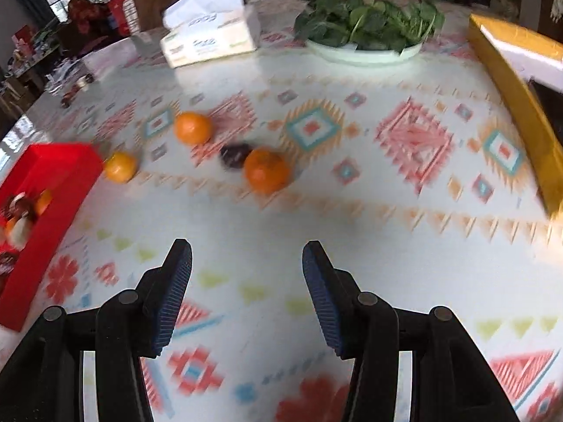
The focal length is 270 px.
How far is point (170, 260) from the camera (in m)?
0.096
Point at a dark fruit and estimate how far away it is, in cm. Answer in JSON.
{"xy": [235, 154], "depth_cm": 21.2}
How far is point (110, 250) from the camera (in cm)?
20.5
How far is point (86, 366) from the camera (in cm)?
14.0
